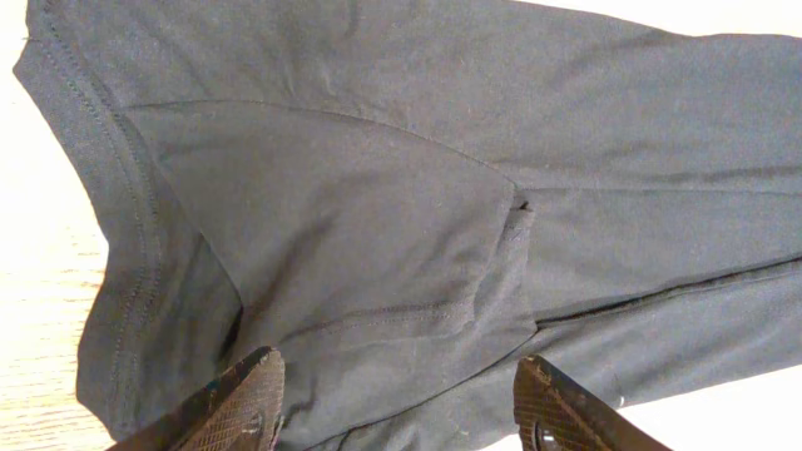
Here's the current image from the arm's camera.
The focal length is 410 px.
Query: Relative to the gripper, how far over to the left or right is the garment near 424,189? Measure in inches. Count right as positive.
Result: 0.5
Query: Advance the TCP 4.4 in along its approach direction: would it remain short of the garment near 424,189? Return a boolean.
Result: true
